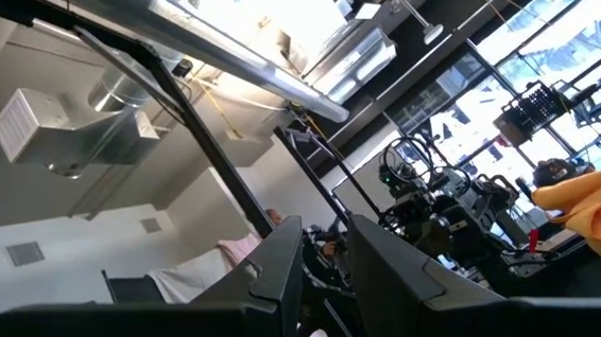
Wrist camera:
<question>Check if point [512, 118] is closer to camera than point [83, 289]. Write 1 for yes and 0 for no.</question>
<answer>0</answer>
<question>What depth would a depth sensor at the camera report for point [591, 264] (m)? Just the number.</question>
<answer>0.59</answer>
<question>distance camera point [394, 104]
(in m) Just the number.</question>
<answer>4.47</answer>
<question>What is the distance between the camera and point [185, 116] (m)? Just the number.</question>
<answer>0.93</answer>
